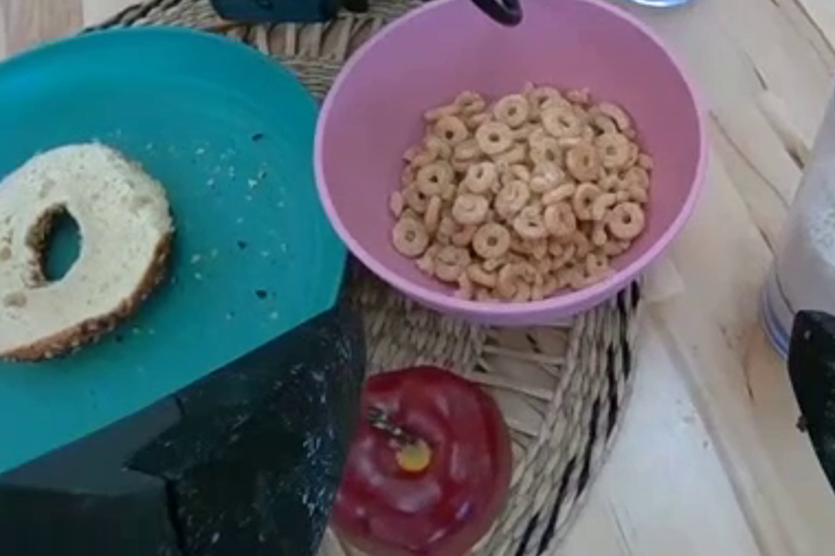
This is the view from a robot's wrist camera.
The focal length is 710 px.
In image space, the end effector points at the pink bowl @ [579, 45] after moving up.
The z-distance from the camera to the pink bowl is thirty-four centimetres.
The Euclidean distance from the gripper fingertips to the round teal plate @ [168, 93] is thirty-four centimetres.
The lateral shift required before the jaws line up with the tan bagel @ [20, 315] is twenty-three centimetres to the left.
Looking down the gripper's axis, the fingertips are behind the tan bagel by seventeen centimetres.
